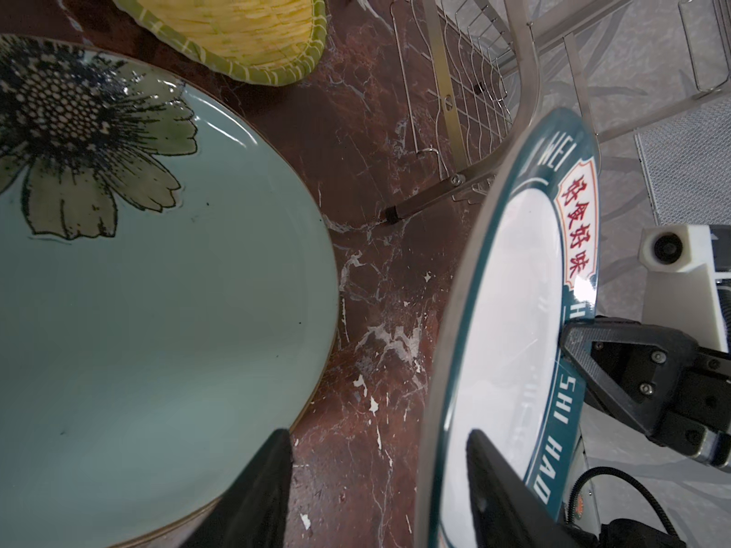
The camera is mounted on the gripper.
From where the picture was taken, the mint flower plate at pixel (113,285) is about fifteen centimetres away.
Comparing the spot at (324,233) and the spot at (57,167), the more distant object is the spot at (324,233).
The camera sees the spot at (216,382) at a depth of seventeen centimetres.
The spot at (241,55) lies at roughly twenty centimetres from the camera.
